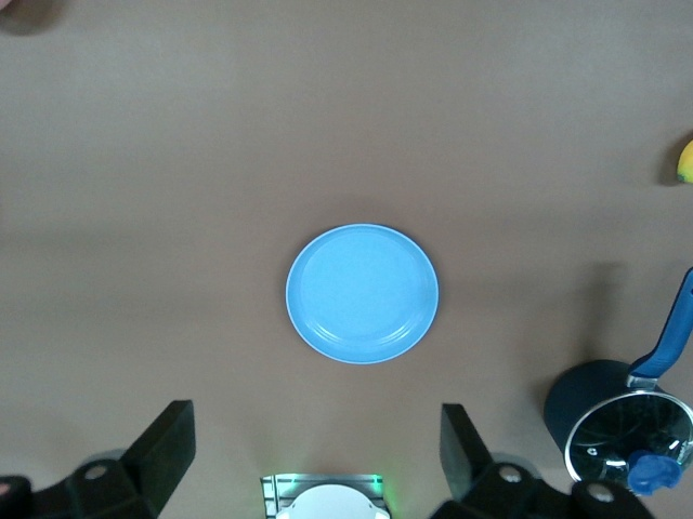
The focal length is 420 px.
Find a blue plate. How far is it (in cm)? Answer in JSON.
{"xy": [362, 285], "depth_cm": 55.7}
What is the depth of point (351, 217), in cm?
53.6
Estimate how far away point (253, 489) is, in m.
0.676
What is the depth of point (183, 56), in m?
0.482
